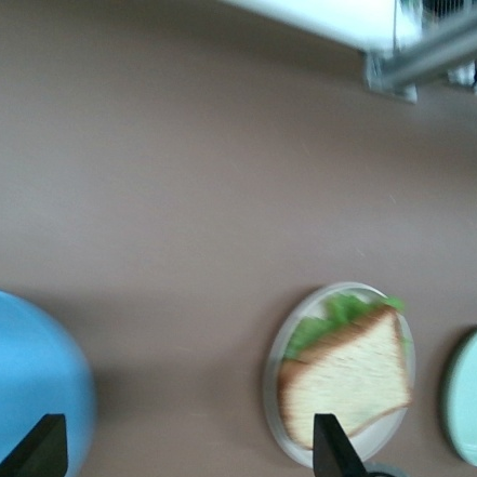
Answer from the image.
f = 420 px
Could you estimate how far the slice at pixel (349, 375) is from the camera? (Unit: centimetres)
approx. 44.1 centimeters
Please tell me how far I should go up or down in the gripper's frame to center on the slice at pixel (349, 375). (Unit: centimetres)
7.9 centimeters down
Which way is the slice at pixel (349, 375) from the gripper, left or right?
right
